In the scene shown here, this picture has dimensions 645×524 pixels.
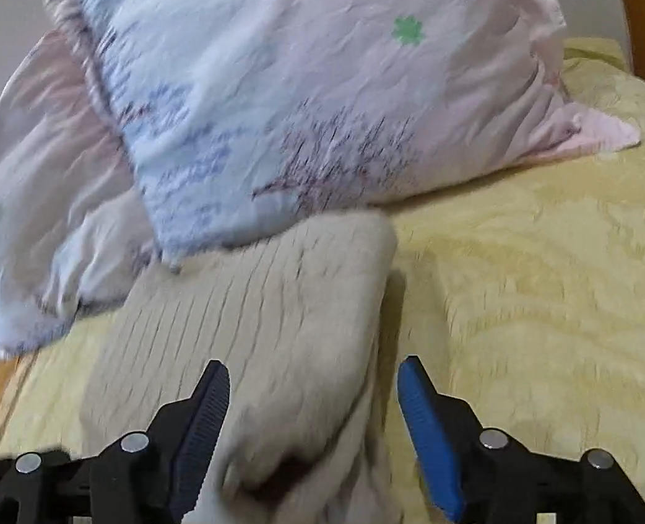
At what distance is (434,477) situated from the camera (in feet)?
0.261

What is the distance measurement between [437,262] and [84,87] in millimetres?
405

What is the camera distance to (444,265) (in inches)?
9.64

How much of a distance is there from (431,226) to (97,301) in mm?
413

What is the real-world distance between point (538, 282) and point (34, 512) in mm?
244

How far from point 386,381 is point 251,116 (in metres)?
0.211

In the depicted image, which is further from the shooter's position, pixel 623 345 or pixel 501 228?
pixel 501 228

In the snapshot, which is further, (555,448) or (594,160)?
(594,160)

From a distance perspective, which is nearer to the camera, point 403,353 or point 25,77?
point 403,353

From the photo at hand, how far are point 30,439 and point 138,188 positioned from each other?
1.132ft

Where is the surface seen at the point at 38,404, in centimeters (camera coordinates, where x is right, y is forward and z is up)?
(-38.0, 37.9, -19.0)

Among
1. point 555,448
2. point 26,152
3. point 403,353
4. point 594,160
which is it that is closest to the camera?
point 555,448

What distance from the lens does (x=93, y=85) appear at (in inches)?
13.12

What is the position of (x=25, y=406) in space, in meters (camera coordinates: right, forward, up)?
(-0.431, 0.399, -0.207)

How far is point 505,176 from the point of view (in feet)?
0.901

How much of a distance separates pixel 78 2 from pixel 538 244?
1.722 ft

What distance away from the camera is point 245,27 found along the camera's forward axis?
247 mm

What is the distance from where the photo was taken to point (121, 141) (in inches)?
14.54

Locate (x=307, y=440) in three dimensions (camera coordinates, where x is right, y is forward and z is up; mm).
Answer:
(-6, 146, -74)

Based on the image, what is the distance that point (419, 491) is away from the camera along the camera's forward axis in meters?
0.153

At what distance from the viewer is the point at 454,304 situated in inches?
8.65

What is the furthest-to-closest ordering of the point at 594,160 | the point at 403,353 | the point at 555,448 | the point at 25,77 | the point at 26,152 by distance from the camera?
the point at 26,152 > the point at 25,77 > the point at 594,160 > the point at 403,353 > the point at 555,448

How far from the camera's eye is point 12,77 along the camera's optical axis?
0.300 metres
